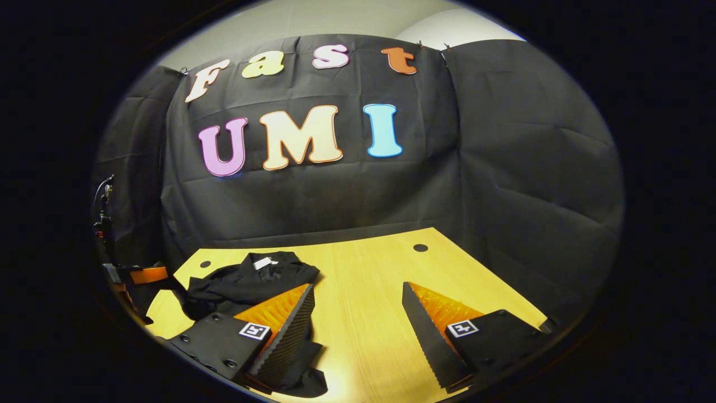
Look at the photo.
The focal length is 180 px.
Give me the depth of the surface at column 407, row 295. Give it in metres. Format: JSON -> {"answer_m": 0.137}
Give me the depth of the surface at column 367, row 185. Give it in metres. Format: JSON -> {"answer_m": 0.834}
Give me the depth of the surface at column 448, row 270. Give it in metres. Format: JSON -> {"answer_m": 0.465}
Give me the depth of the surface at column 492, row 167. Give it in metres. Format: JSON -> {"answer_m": 0.686}
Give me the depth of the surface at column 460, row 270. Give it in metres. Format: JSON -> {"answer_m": 0.450}
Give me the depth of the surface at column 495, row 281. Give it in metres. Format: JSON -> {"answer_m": 0.367}
